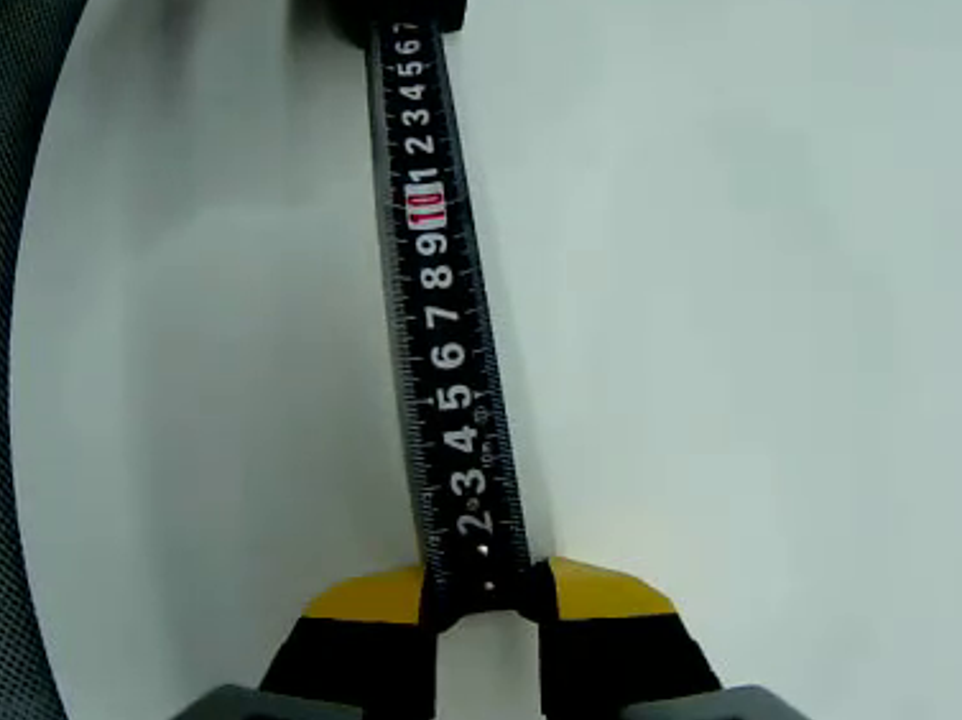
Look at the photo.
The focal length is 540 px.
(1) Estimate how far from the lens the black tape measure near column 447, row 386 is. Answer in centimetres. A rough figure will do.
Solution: 12
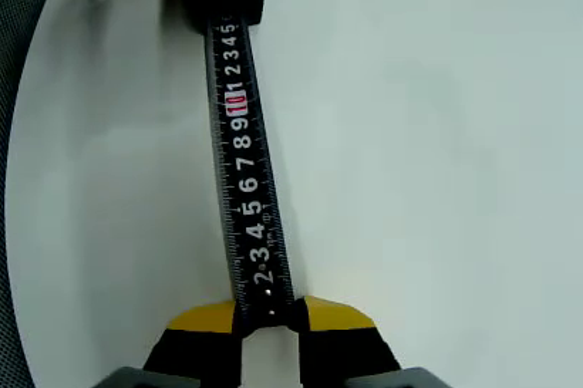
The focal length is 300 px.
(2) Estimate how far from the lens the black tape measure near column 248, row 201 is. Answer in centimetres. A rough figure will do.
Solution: 12
